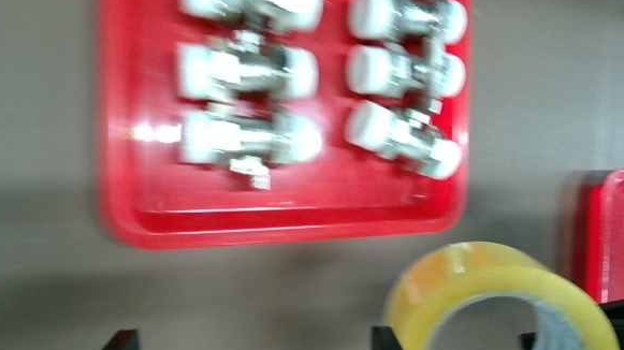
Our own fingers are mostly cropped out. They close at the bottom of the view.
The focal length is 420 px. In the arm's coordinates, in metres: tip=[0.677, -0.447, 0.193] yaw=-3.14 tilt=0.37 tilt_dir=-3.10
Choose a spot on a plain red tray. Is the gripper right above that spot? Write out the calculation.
Plain red tray: at (159, 202)
Spot straight below the gripper: (189, 245)
Offset right in the picture ≈ -0.020 m
Offset up in the picture ≈ 0.033 m
Picture right, in the arm's axes = (cos(yaw), sin(yaw)) = (cos(-3.14), sin(-3.14)) = (-1.000, -0.002)
Picture up, in the arm's axes = (-sin(yaw), cos(yaw)) = (0.002, -1.000)
Move = offset right * picture right + offset up * picture up = -0.020 * (-1.000, -0.002) + 0.033 * (0.002, -1.000) = (0.020, -0.033) m
Target = tip + move = (0.677, -0.447) + (0.020, -0.033) = (0.697, -0.480) m
Distance to move = sqrt(0.020^2 + (-0.033)^2) = 0.039 m
Lined up (within 0.02 m)? 0.039 >= 0.02, so no
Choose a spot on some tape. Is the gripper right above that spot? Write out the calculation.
Tape: at (455, 277)
Spot straight below the gripper: (189, 245)
Offset right in the picture ≈ 0.124 m
Offset up in the picture ≈ 0.001 m
Picture right, in the arm's axes = (cos(yaw), sin(yaw)) = (cos(-3.14), sin(-3.14)) = (-1.000, -0.002)
Picture up, in the arm's axes = (-sin(yaw), cos(yaw)) = (0.002, -1.000)
Move = offset right * picture right + offset up * picture up = 0.124 * (-1.000, -0.002) + 0.001 * (0.002, -1.000) = (-0.124, -0.001) m
Target = tip + move = (0.677, -0.447) + (-0.124, -0.001) = (0.553, -0.448) m
Distance to move = sqrt((-0.124)^2 + (-0.001)^2) = 0.124 m
Lined up (within 0.02 m)? 0.124 >= 0.02, so no
